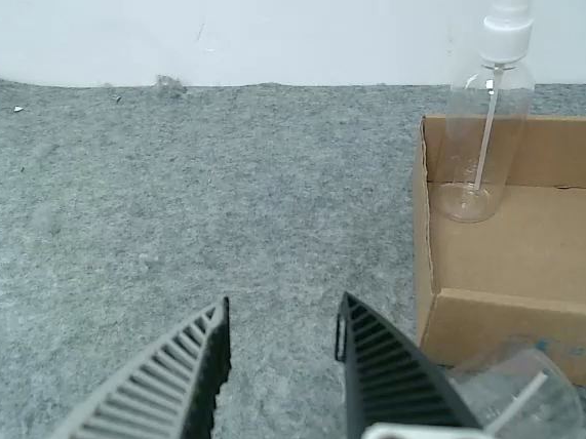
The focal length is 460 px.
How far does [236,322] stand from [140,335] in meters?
0.048

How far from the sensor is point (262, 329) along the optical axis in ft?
0.727

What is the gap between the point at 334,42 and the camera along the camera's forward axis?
1.277ft

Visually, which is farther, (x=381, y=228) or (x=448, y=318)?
(x=381, y=228)

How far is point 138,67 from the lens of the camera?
0.406 m

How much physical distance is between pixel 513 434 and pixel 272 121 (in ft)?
0.772

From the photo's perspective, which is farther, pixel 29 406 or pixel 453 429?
pixel 29 406

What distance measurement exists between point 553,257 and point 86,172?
0.284 metres

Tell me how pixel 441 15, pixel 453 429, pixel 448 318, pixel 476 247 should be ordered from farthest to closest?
pixel 441 15, pixel 476 247, pixel 448 318, pixel 453 429

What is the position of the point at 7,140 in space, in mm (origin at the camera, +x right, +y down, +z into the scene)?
(-212, -59, 341)

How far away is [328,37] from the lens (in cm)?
39.2

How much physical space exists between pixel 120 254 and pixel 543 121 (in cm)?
25.5

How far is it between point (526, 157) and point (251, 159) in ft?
0.550

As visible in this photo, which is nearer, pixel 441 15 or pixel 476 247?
pixel 476 247

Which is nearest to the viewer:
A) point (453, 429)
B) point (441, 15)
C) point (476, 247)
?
point (453, 429)

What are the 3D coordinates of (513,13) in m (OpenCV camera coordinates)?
(0.099, -0.092, 0.214)

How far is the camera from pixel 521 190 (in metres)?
0.267

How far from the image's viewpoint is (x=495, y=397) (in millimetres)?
192

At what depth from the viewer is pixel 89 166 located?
31.3 centimetres

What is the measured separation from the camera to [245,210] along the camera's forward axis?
10.77 inches

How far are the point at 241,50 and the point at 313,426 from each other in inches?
12.28

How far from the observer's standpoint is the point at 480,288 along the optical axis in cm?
23.2

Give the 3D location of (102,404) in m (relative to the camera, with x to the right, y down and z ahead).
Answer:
(-0.036, 0.035, 0.085)
